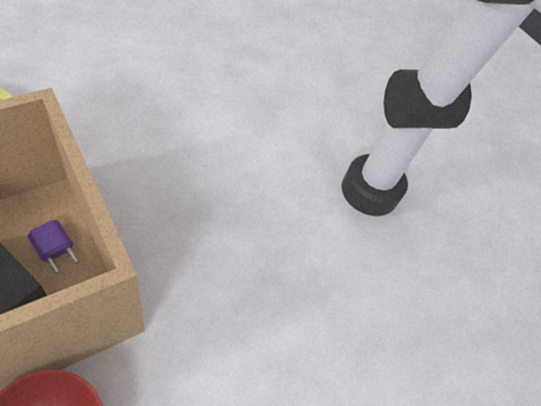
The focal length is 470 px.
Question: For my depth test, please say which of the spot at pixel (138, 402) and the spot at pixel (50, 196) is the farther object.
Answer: The spot at pixel (50, 196).

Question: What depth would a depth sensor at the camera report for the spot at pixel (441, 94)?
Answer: 40.0 centimetres.

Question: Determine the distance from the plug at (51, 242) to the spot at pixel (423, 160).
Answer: 44.3 centimetres.

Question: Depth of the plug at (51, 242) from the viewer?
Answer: 43.4 centimetres.

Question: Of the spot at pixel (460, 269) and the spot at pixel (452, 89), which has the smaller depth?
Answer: The spot at pixel (452, 89).

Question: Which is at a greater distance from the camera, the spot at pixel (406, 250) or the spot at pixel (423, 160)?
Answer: The spot at pixel (423, 160).

